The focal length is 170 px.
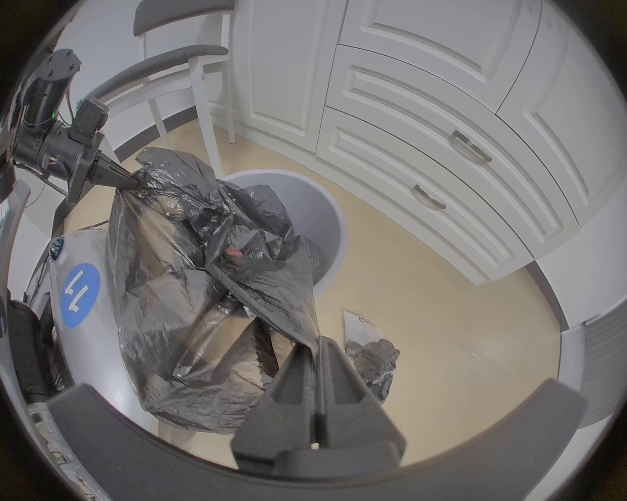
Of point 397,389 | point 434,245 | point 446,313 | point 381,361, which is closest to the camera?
point 381,361

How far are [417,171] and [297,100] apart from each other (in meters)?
0.436

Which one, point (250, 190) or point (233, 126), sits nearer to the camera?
point (250, 190)

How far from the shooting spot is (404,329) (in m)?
0.399

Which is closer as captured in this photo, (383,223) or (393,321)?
(393,321)

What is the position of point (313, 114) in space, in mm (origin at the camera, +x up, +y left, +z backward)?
(430, 0, -444)

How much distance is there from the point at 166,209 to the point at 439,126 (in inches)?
21.30

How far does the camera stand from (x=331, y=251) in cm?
21.6

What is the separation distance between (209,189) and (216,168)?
0.344 m

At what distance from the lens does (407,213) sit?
51.3 centimetres

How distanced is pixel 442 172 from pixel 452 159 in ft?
0.148

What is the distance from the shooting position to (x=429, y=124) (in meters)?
0.289

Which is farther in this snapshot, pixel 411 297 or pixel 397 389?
pixel 411 297

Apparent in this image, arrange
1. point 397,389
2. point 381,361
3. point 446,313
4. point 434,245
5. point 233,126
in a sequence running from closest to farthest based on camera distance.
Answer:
point 381,361 → point 397,389 → point 446,313 → point 434,245 → point 233,126

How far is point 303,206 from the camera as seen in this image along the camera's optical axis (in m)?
0.279

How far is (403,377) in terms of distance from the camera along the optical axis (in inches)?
13.33

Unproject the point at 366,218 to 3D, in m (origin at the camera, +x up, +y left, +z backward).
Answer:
(0.112, -0.181, -0.560)

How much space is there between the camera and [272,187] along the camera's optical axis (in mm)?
269

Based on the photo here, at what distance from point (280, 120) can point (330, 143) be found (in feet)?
0.760

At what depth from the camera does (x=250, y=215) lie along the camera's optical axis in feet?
0.768

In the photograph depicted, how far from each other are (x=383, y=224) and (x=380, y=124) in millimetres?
317

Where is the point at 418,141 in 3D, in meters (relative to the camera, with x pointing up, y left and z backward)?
(0.272, -0.263, -0.335)

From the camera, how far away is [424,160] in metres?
0.360
